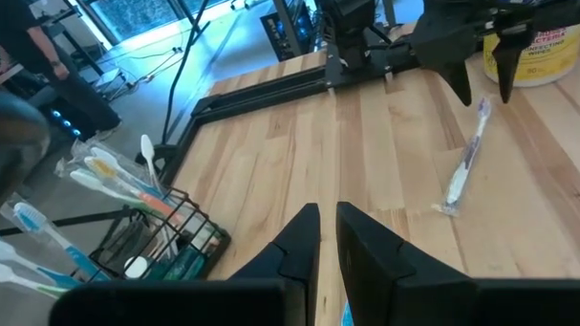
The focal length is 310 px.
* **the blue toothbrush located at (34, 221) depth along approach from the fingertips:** 158mm
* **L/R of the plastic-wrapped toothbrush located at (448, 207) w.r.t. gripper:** right
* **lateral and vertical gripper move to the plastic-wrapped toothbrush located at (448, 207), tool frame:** right by 152mm, down by 114mm
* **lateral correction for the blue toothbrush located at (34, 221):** left by 267mm
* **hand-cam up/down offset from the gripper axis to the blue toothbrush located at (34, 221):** down by 103mm
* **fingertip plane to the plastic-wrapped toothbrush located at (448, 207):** 205mm
